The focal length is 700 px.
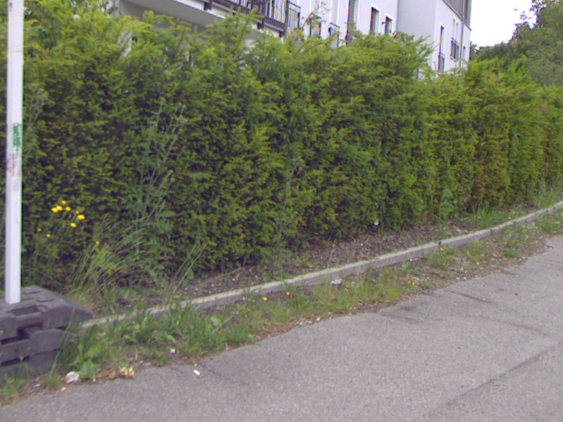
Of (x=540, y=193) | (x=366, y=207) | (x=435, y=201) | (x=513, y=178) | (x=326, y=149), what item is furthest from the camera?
(x=540, y=193)

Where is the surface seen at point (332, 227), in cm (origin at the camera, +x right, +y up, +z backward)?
(47, -14, -686)

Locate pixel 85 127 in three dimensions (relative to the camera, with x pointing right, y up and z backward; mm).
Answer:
(-1348, 542, -4678)

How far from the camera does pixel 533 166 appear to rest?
11.2m

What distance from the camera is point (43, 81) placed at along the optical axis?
436 centimetres

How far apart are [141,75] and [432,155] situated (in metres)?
4.20

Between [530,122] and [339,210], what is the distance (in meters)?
5.35

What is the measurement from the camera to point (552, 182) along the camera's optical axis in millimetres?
13188

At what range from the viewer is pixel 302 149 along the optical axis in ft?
20.1

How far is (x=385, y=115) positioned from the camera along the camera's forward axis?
723cm

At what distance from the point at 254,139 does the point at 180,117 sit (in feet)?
2.86

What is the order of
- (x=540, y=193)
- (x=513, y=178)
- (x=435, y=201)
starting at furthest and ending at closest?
(x=540, y=193) > (x=513, y=178) > (x=435, y=201)

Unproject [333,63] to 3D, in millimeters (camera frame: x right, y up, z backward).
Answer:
(496, 1365, -6752)

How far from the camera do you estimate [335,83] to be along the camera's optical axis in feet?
21.6

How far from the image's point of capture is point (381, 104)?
7.25 meters

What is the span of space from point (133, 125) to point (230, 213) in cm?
110

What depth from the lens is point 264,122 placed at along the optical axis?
579 centimetres

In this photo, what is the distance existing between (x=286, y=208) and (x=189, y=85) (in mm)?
1408

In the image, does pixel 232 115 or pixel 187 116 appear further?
pixel 232 115

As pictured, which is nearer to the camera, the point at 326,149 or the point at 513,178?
the point at 326,149

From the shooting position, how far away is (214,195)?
554 centimetres

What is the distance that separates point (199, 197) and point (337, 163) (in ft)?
5.62
